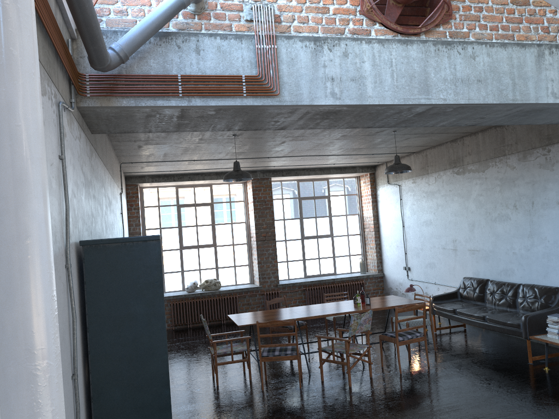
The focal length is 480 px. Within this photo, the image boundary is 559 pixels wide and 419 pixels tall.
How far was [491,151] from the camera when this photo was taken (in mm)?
9119

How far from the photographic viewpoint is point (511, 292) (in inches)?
328

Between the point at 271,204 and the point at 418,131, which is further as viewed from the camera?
the point at 271,204

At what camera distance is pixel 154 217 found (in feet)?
42.7

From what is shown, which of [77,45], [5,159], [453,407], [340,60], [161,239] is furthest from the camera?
[161,239]

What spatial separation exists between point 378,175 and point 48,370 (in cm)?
1294

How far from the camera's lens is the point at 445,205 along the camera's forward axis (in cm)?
1063

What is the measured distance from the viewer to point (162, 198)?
13.1 m

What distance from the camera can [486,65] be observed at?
202 inches

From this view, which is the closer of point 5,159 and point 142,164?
point 5,159

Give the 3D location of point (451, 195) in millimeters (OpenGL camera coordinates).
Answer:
(3701, 299, -10404)

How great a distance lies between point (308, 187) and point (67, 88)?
10.8 meters

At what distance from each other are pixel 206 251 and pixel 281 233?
2205 mm

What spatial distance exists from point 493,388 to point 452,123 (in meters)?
3.46

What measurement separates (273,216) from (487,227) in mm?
5575

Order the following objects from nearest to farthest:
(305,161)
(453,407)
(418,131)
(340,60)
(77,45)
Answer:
(77,45), (340,60), (453,407), (418,131), (305,161)

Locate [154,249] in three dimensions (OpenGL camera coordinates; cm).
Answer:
(-94, -30, -363)

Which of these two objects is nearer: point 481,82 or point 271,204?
point 481,82

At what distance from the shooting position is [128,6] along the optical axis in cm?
432

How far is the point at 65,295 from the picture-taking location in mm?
3021

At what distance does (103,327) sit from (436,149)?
9.03 meters

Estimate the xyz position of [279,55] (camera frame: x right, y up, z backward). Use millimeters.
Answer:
(-3, 1441, -4539)

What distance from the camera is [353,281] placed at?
13340mm
